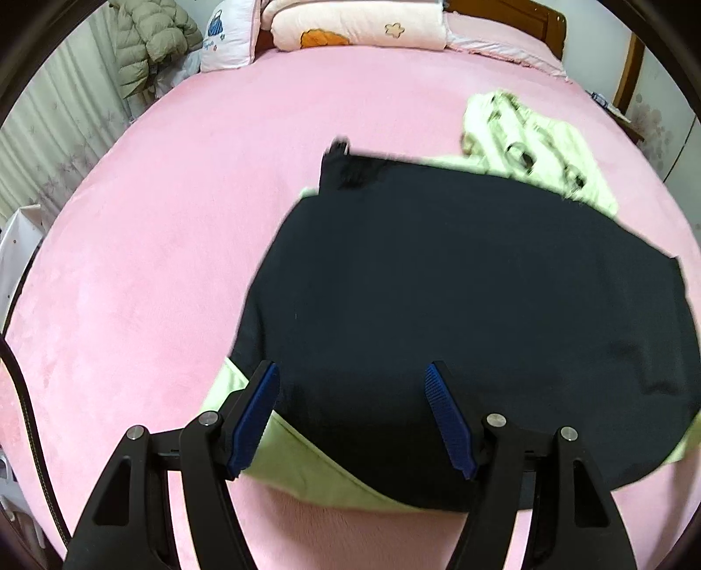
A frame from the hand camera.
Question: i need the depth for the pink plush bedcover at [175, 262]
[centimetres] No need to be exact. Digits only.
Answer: 23

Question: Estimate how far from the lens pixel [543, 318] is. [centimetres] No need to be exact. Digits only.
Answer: 17

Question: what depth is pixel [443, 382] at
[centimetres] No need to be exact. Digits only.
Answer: 10

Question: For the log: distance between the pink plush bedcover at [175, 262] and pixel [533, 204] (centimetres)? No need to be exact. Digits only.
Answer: 36

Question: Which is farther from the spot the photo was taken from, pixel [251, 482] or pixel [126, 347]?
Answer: pixel [126, 347]

